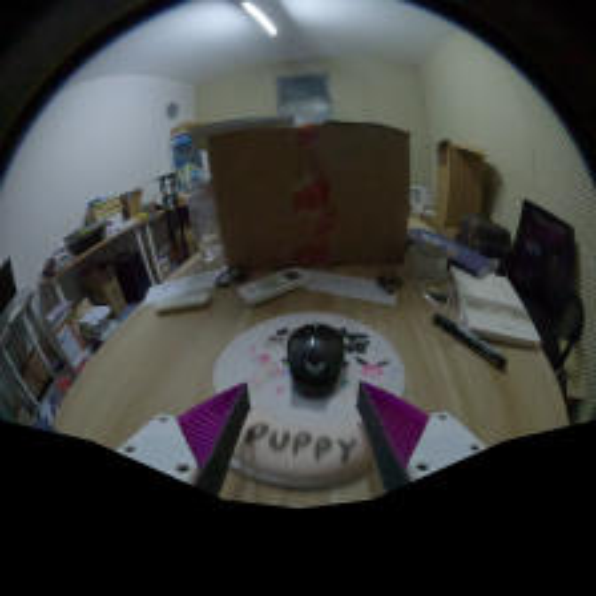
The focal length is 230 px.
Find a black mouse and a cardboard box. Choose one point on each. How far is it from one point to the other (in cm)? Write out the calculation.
Black mouse: at (315, 352), depth ≈ 24.4 cm
Cardboard box: at (331, 192), depth ≈ 43.1 cm
Gap in the image plane ≈ 27.2 cm
Depth gap = 43.1 − 24.4 = 18.7 cm
Total distance = √(gap in the image plane² + depth gap²) = √(27.2² + 18.7²) = 33.0 cm
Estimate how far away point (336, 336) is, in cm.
26.9
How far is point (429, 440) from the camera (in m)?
0.07
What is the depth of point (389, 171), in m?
0.40
